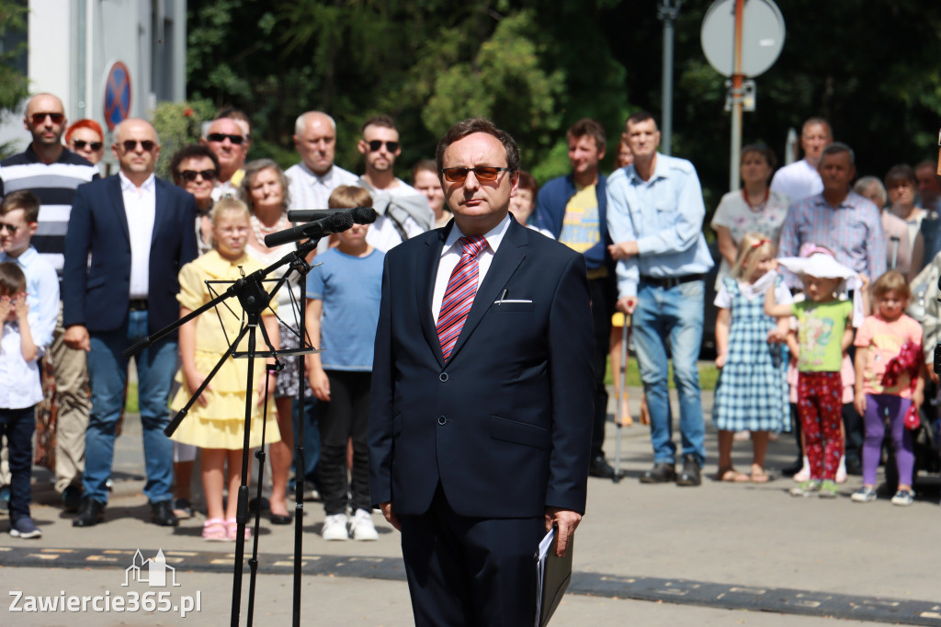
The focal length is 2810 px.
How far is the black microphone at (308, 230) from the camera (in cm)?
971.4
